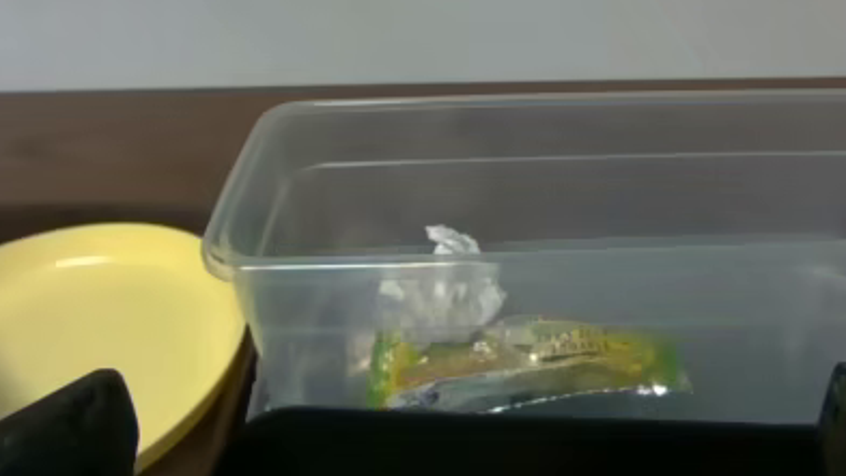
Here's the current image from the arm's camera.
[request] How far do I shift left or right to line up with the yellow plate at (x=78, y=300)?
[reply] Left: 20.5 cm
[request] Going 58 cm along the direction the fingers point: short of the yellow plate still? (Y/N)
[reply] N
